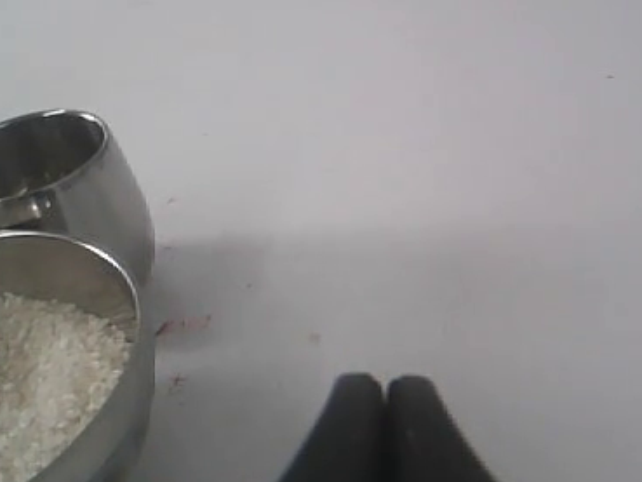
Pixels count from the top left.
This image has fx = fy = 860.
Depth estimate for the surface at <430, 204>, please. ~16.8in
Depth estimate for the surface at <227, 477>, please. ~12.3in
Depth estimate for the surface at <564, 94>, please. ~19.6in
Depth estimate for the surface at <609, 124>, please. ~18.4in
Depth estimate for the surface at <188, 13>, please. ~26.0in
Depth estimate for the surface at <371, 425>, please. ~4.0in
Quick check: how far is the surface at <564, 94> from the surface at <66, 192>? ~11.6in
